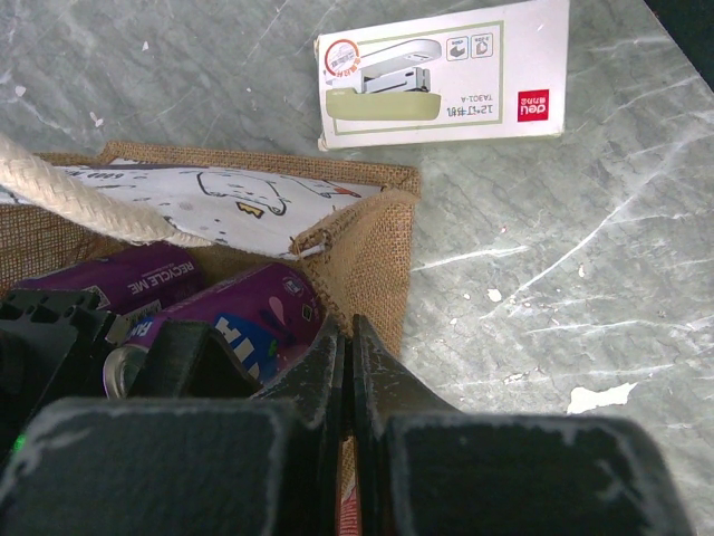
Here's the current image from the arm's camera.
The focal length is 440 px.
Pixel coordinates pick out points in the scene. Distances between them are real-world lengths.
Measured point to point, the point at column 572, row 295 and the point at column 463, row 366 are 76 millimetres apart.
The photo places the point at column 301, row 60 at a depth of 247 millimetres.
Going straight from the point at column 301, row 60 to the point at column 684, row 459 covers 310 millimetres.
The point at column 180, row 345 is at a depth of 144 millimetres.
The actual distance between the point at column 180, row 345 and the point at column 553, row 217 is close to 190 millimetres.
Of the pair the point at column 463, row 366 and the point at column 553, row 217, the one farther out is the point at column 463, row 366.
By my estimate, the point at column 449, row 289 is 257 millimetres from the camera.
